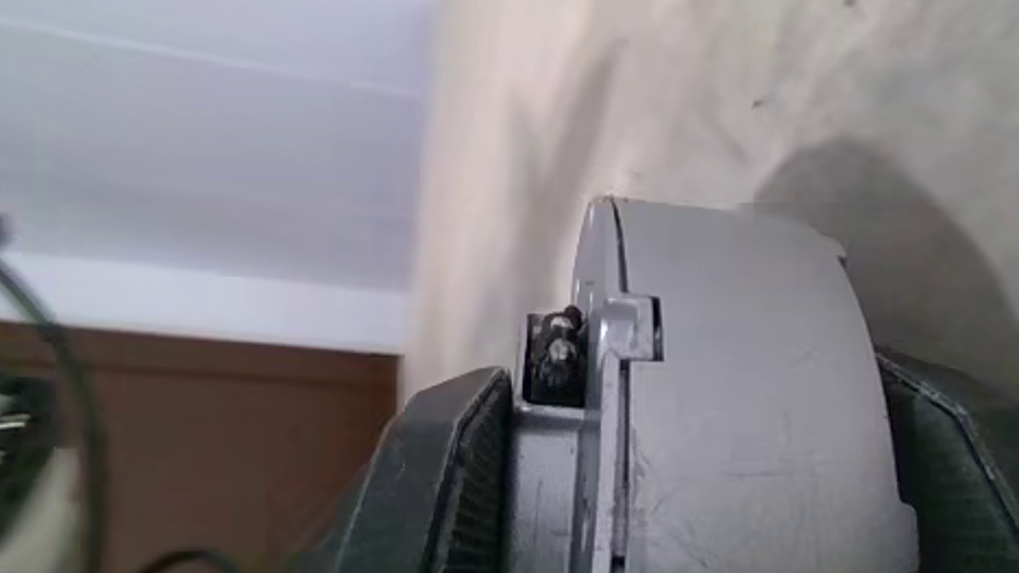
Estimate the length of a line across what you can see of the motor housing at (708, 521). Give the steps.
True size ≈ 3.8 cm
Edge pixels: (512, 504), (916, 540)
Size in the image = √((916 - 512)² + (540 - 504)²) = 406 px
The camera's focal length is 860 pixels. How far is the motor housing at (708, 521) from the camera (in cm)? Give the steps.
Depth = focal length · true size / size in the image = 860 · 3.8 / 406 = 8.0 cm
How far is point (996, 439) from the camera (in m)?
0.072
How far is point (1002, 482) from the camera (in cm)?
6.8
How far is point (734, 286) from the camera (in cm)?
9.1
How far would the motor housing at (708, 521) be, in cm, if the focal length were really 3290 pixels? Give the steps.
Depth = focal length · true size / size in the image = 3290 · 3.8 / 406 = 30.8 cm
